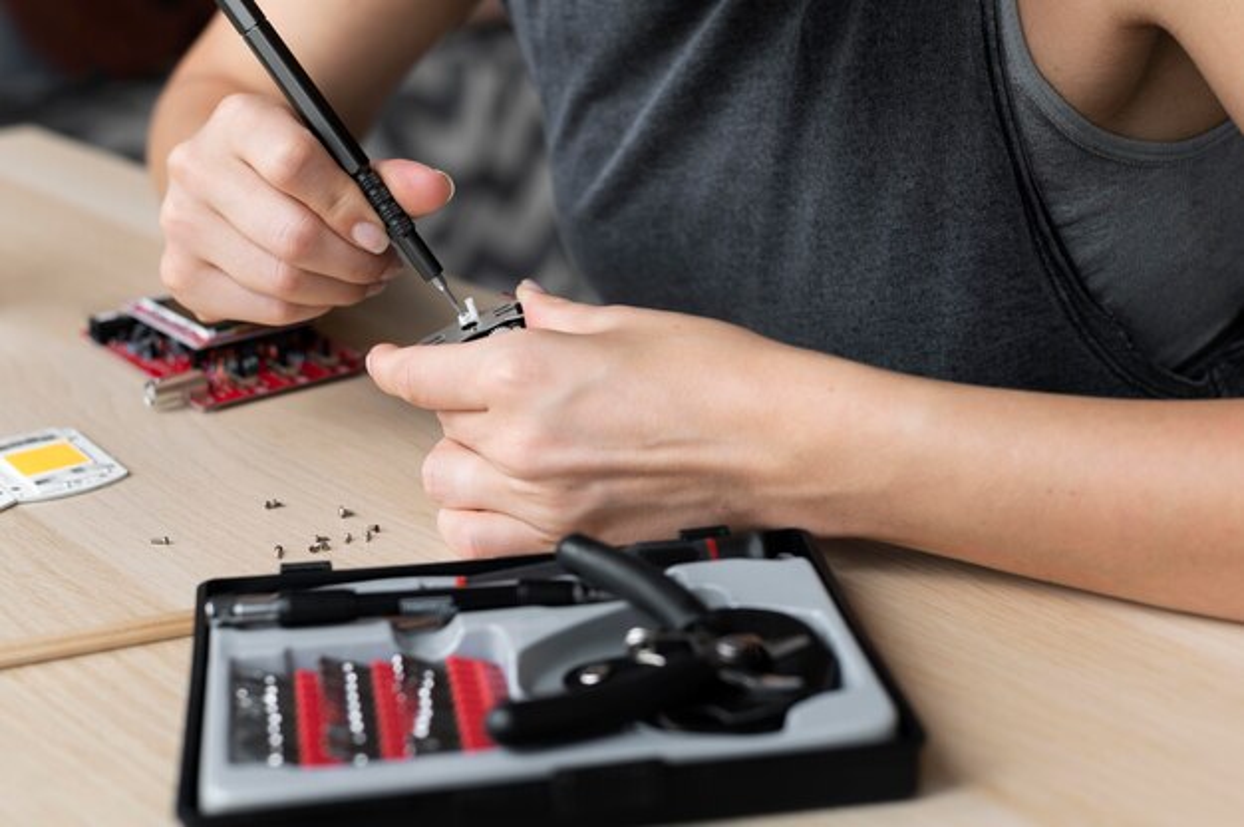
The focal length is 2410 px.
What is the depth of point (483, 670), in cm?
67.8
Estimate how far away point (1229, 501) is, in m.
0.725
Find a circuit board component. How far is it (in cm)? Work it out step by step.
Position in the image: (217, 356)
Edge pixels: (88, 334), (360, 372)
Span in the image = sqrt((360 - 88)^2 + (372 - 334)^2) = 275 px
Physical span: about 10.4 cm
Depth = focal length * physical span / span in the image = 2410 * 10.4 / 275 = 91.1 cm
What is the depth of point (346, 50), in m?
1.045
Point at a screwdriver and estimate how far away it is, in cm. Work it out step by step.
Position in the image: (392, 605)
Edge pixels: (209, 613), (611, 597)
Span in the image = sqrt((611 - 209)^2 + (613 - 597)^2) = 402 px
Physical span: about 11.6 cm
Depth = focal length * physical span / span in the image = 2410 * 11.6 / 402 = 69.5 cm
